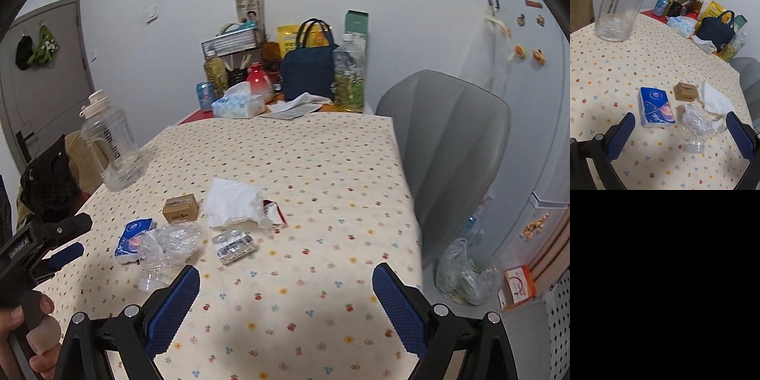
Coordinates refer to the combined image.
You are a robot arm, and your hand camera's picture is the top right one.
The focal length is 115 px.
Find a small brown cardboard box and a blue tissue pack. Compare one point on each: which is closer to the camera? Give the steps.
Small brown cardboard box: at (685, 91), depth ≈ 24.3 cm
Blue tissue pack: at (655, 109), depth ≈ 17.9 cm
Compare the depths: 17.9 < 24.3
Closer: blue tissue pack
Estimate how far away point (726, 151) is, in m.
0.217
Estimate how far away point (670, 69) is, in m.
0.313
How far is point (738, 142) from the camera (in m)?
0.078
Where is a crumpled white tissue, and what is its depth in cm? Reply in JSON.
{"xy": [712, 99], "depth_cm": 27.4}
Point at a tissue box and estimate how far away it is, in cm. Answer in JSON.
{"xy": [681, 25], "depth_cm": 52.5}
